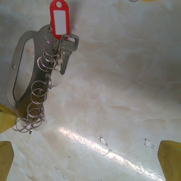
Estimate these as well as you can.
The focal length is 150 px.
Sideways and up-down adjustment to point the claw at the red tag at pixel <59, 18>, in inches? 1.2 inches left; 3.0 inches up
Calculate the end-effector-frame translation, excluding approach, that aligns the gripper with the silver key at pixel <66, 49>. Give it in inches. 1.0 inches left; 1.5 inches up
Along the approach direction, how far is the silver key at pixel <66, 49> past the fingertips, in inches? approx. 5.2 inches
